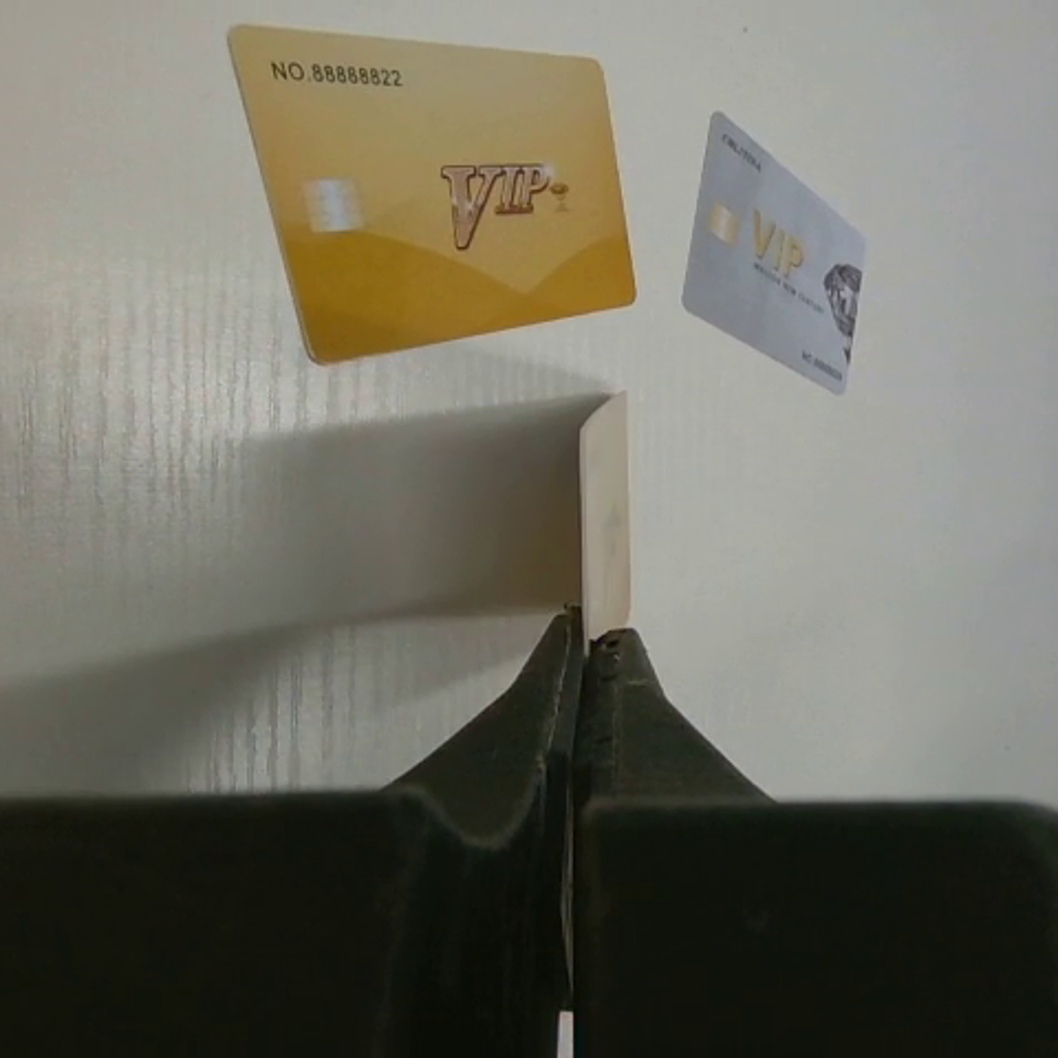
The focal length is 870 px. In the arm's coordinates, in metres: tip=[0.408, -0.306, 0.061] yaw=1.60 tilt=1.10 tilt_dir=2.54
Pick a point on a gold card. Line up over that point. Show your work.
Gold card: at (444, 188)
Spot straight below the gripper: (459, 622)
Error right in the image ~ -0.005 m
Error up in the image ~ 0.085 m
Image right, in the arm's axes = (cos(yaw), sin(yaw)) = (cos(1.60), sin(1.60)) = (-0.029, 1.000)
Image up, in the arm's axes = (-sin(yaw), cos(yaw)) = (-1.000, -0.029)
Move = error right * image right + error up * image up = -0.005 * (-0.029, 1.000) + 0.085 * (-1.000, -0.029) = (-0.085, -0.007) m
Goal = tip + move = (0.408, -0.306) + (-0.085, -0.007) = (0.323, -0.313) m
Distance to move = sqrt((-0.085)**2 + (-0.007)**2) = 0.085 m
Lined up before moving (within 0.02 m)? 0.085 >= 0.02, so no
